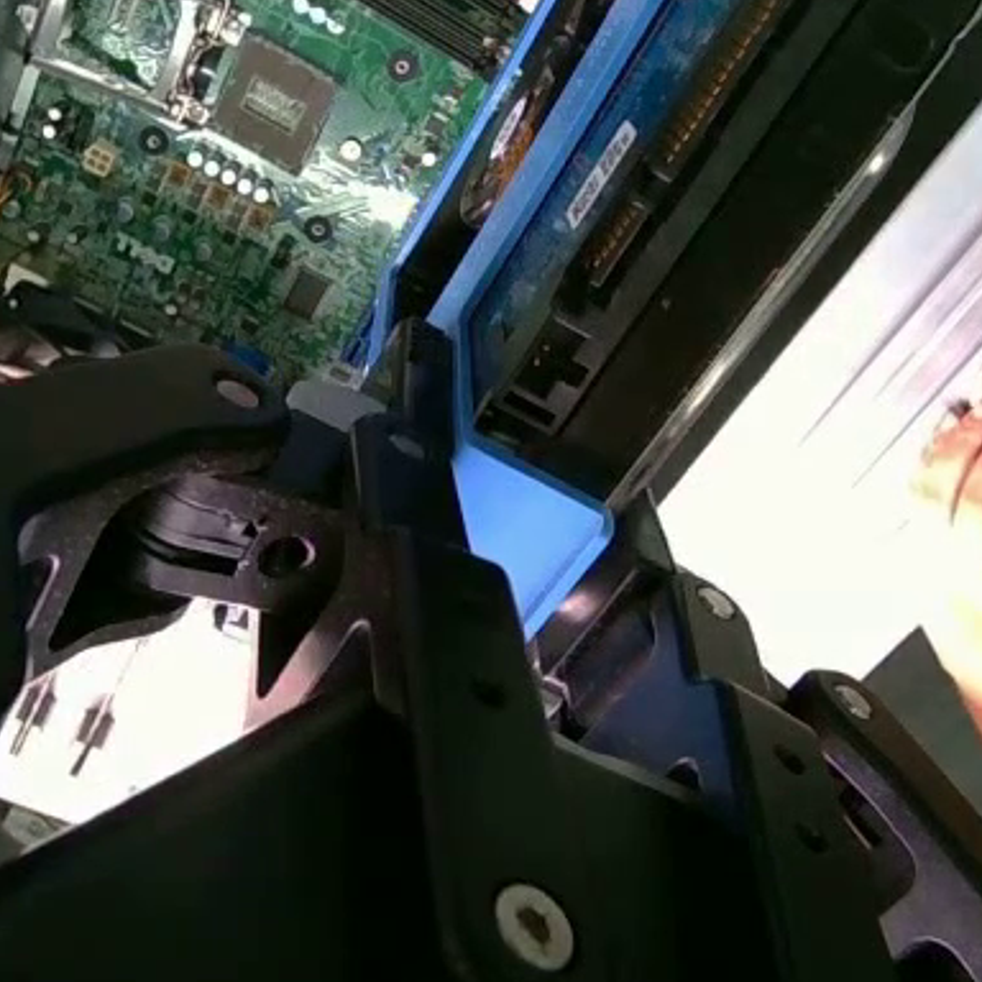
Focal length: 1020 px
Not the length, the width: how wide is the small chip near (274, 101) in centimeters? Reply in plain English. About 4.1 cm across.
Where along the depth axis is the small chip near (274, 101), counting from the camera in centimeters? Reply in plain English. Close to 40.3 cm.
